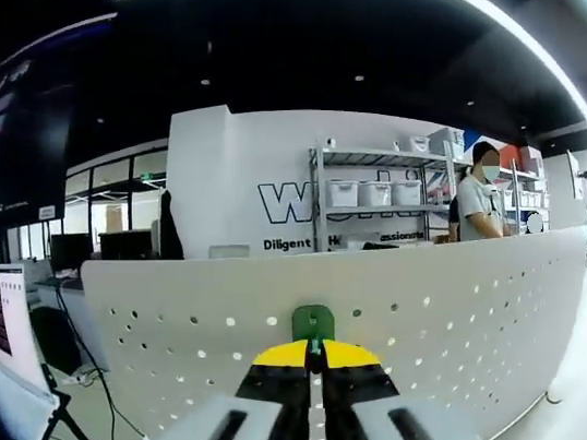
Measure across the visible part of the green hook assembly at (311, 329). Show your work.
True size ≈ 2.3 cm
Edges: (292, 329), (334, 329)
Size in pixels = 334 − 292 = 42 px
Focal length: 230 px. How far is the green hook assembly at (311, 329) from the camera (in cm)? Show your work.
Depth = focal length × true size ÷ size in pixels = 230 × 2.3 ÷ 42 = 12.6 cm
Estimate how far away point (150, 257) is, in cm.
201.2
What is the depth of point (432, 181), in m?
2.81
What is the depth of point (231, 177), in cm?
253.6
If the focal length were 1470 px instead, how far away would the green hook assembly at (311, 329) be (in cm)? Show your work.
Depth = focal length × true size ÷ size in pixels = 1470 × 2.3 ÷ 42 = 80.5 cm
